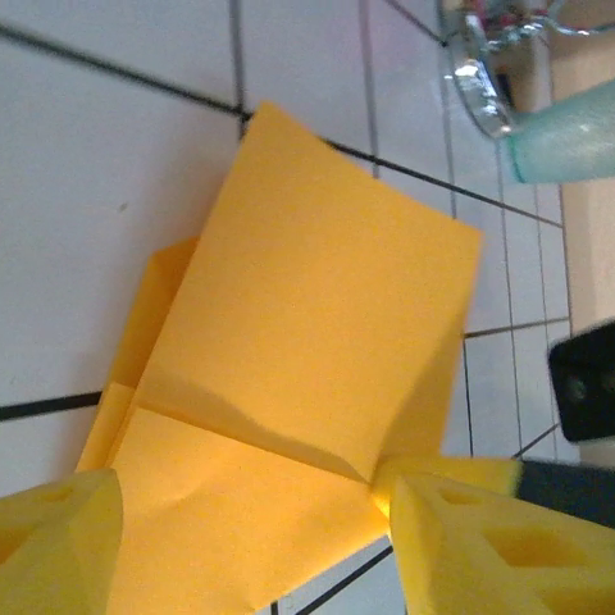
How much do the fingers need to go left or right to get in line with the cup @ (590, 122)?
257 millimetres right to line up with the cup @ (590, 122).
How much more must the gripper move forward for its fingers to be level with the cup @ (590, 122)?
337 millimetres forward.
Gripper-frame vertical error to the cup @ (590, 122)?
It's 31 millimetres up.
